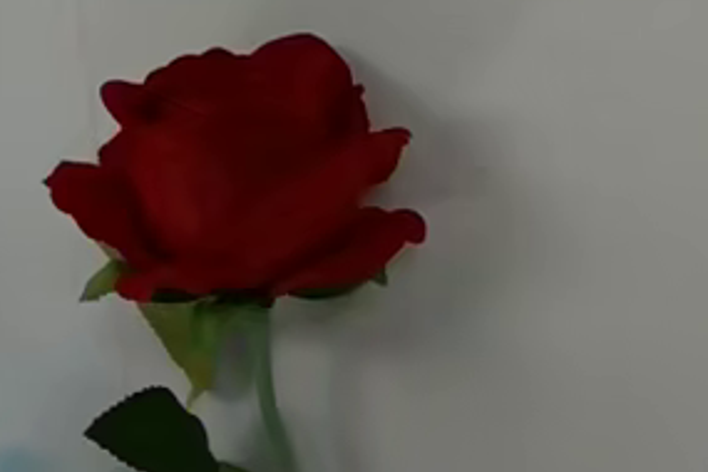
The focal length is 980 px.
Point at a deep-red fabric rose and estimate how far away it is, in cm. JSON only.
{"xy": [279, 167], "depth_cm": 23.1}
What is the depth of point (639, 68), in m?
0.25
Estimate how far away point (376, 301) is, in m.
0.29
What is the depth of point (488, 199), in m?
0.27
